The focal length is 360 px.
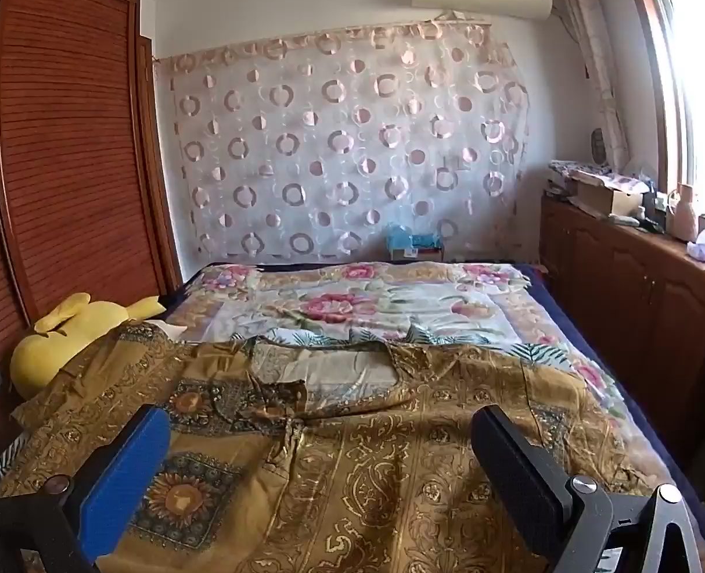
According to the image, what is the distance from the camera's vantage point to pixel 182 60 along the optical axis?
6.067ft

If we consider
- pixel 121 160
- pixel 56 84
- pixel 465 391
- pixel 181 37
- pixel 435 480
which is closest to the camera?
pixel 435 480

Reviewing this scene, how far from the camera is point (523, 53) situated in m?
1.721

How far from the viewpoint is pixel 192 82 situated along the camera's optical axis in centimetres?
190.6

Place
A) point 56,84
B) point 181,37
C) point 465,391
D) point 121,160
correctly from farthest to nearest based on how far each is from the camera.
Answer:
1. point 181,37
2. point 121,160
3. point 56,84
4. point 465,391

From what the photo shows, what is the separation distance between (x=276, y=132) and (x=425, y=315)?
1.511 metres

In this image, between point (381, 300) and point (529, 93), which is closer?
point (381, 300)

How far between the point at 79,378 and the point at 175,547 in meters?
0.278

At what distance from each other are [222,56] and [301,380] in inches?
89.51

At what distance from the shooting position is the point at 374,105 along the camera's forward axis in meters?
1.925

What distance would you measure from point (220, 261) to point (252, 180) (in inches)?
23.44

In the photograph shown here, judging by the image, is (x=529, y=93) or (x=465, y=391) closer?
(x=465, y=391)

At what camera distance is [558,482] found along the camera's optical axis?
0.063 m

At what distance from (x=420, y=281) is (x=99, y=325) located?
1.107 m

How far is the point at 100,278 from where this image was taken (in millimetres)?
987

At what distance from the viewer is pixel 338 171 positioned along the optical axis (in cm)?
207.6

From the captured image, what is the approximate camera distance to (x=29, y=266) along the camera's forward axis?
68.3 centimetres

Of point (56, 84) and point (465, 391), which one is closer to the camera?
point (465, 391)

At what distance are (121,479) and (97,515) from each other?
0.014 metres

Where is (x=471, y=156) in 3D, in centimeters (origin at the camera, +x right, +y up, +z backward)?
(71.4, 77.6, -196.8)

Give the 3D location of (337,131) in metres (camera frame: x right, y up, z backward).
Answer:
(-0.073, 0.916, -1.993)

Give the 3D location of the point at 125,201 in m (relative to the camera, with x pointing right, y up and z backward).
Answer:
(-0.836, 0.333, -1.124)

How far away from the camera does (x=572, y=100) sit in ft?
5.887
